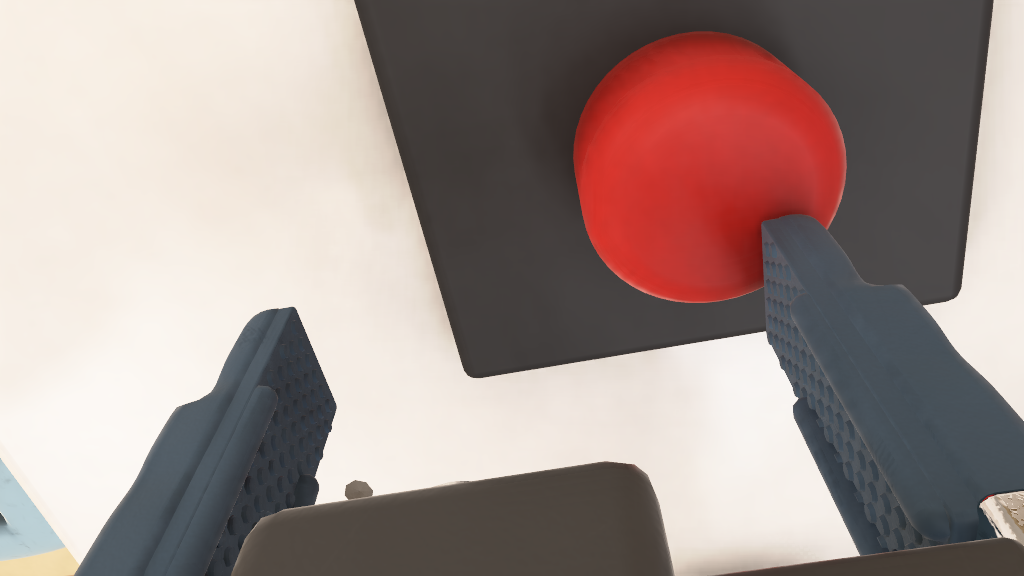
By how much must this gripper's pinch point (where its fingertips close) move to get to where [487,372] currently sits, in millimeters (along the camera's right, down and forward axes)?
(-11, 16, 43)

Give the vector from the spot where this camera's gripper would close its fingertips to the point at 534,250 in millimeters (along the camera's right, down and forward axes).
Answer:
(1, -16, 24)

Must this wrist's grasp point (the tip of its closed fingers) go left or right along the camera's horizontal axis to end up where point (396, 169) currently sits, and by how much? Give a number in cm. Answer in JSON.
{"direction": "left", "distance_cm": 3.4}

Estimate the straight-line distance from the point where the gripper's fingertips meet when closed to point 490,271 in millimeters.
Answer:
31

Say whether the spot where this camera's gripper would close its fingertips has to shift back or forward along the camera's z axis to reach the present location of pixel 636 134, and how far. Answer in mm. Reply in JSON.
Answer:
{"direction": "back", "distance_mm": 19}

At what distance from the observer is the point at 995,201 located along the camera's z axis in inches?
7.67

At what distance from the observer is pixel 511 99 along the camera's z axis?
0.16 meters

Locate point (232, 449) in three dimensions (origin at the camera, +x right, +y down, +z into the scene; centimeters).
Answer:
(-4.4, 2.6, 11.9)

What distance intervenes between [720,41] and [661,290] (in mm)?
51

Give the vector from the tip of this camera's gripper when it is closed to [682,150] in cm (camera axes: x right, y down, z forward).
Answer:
(2.7, -3.2, -1.9)

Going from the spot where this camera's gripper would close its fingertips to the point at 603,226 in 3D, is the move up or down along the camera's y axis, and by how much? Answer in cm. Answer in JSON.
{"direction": "up", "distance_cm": 1.9}

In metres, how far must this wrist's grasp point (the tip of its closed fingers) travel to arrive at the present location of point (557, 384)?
0.07

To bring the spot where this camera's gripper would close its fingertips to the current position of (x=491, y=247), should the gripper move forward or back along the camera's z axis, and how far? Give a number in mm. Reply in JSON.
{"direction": "forward", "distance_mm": 24}

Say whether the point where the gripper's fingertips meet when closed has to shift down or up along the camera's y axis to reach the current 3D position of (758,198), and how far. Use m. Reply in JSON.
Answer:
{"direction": "up", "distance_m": 0.024}

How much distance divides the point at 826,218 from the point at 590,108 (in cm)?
5.2

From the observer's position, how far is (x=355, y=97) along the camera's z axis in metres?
0.18

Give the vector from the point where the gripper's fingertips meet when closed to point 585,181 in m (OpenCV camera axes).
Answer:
(0.010, -0.028, -0.010)

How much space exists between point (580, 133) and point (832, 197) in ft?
0.17

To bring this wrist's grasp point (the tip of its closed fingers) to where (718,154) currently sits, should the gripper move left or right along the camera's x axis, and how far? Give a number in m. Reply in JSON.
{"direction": "right", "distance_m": 0.034}

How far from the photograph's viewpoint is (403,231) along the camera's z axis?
20.0 cm
